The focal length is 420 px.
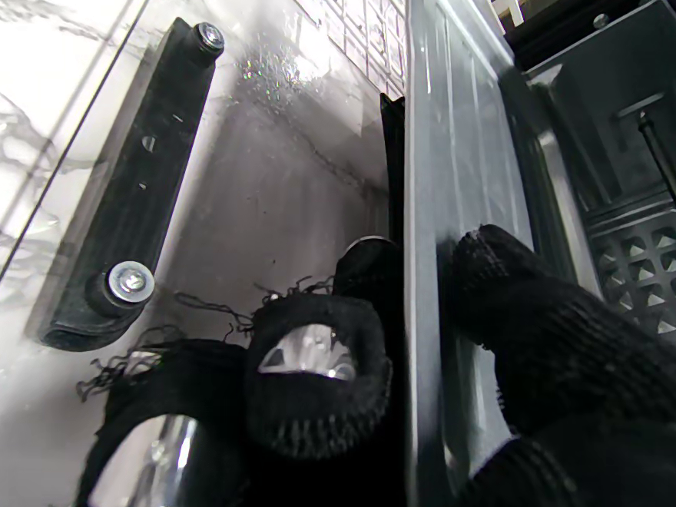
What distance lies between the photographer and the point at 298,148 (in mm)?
230

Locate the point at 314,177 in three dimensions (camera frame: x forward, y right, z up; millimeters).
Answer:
(232, -12, 41)

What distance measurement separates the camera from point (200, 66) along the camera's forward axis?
0.16m

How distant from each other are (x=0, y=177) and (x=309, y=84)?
17.7cm

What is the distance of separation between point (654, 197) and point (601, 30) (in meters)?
0.15

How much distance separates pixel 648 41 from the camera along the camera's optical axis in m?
0.20

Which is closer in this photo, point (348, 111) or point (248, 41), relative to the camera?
point (248, 41)

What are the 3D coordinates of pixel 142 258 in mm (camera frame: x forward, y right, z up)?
(117, -52, -1)

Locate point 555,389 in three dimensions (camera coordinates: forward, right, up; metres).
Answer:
(0.060, 0.033, -0.020)

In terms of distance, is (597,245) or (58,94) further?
(597,245)

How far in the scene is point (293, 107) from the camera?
0.24 metres

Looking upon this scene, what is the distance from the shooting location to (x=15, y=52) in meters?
0.14

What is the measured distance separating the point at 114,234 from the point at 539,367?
106mm

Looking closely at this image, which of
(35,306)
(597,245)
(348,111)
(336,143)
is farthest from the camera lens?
(597,245)

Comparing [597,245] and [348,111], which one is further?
[597,245]

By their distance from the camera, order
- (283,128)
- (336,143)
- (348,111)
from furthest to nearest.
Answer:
(348,111) > (336,143) > (283,128)

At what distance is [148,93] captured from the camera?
0.465 feet

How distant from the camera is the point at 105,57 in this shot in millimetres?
162

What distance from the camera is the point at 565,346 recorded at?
62 mm

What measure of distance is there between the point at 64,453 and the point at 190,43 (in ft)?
0.44

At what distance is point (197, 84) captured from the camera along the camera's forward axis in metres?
0.16

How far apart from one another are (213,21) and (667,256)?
326 mm

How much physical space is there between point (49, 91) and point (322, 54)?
18.5cm
